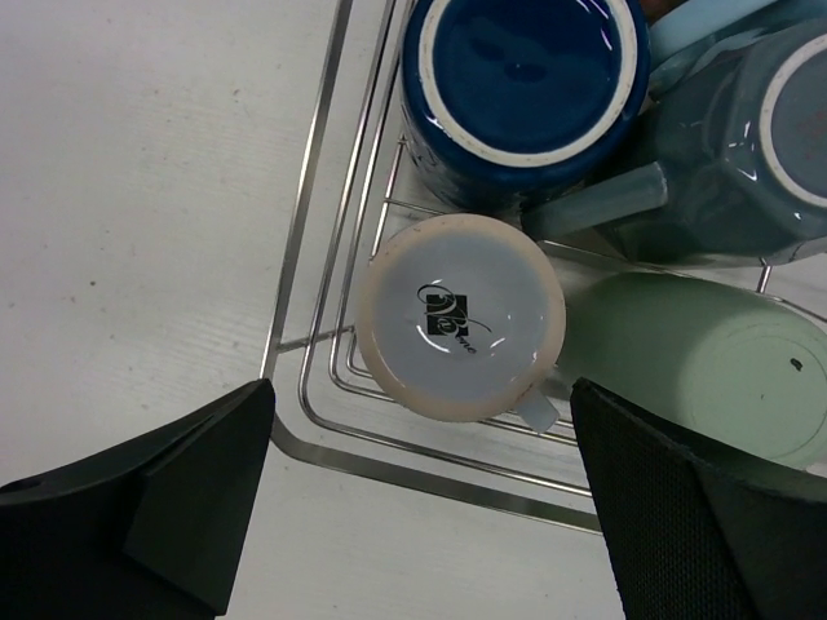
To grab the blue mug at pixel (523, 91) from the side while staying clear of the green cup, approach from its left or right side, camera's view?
left
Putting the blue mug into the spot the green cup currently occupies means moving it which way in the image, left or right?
right
